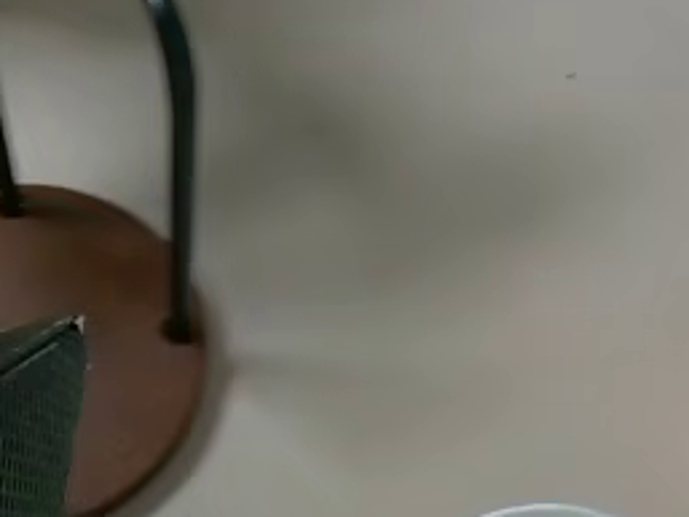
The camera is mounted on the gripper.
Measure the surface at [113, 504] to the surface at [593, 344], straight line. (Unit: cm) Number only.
14.5
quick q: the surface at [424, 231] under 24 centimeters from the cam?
no
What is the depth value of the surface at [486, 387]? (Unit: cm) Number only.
30.4
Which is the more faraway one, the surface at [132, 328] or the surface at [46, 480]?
surface at [132, 328]
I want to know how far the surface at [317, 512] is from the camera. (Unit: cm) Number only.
27.7
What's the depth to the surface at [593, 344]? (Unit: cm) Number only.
31.6
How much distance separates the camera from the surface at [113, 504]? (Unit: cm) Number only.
26.7
